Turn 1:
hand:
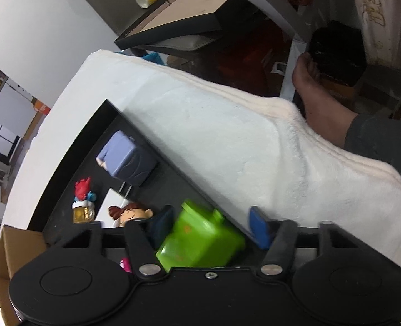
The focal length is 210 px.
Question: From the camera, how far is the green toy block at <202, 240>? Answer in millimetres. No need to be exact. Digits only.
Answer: 119

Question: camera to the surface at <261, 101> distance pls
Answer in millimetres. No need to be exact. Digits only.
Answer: 177

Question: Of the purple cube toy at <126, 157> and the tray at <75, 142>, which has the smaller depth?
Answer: purple cube toy

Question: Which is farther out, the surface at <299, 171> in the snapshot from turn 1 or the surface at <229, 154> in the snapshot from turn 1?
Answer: surface at <229, 154> in the snapshot from turn 1

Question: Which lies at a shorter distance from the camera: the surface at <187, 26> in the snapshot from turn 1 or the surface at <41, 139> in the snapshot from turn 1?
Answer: surface at <187, 26> in the snapshot from turn 1

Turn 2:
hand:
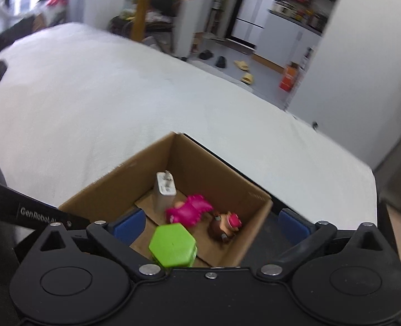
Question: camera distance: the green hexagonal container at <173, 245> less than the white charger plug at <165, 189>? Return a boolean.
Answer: true

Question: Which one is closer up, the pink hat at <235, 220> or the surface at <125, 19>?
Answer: pink hat at <235, 220>

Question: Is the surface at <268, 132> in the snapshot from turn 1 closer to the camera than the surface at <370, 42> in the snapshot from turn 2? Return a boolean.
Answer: true

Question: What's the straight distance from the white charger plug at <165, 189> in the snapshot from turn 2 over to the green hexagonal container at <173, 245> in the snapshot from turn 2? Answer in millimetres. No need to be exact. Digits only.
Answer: 76

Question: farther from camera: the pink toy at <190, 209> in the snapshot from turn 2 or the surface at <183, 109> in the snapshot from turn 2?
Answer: surface at <183, 109> in the snapshot from turn 2

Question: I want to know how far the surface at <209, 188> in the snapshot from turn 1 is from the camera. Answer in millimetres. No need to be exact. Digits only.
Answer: 168

